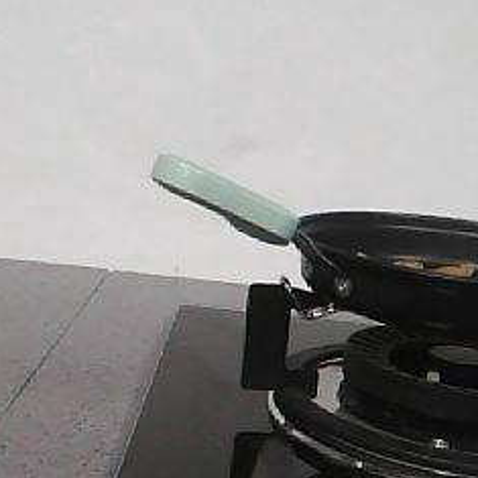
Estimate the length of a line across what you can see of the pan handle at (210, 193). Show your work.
Physical size ≈ 6.4 cm
Edge pixels: (152, 164), (294, 235)
Size in pixels = √((294 − 152)² + (235 − 164)²) = 159 px
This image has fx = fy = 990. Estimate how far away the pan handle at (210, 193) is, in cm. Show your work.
Depth = focal length × physical size / size in pixels = 990 × 6.4 / 159 = 39.8 cm
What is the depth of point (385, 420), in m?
0.44
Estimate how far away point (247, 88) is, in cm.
70.9
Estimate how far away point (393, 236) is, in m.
0.53
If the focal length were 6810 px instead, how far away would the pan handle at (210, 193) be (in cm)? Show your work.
Depth = focal length × physical size / size in pixels = 6810 × 6.4 / 159 = 274.1 cm
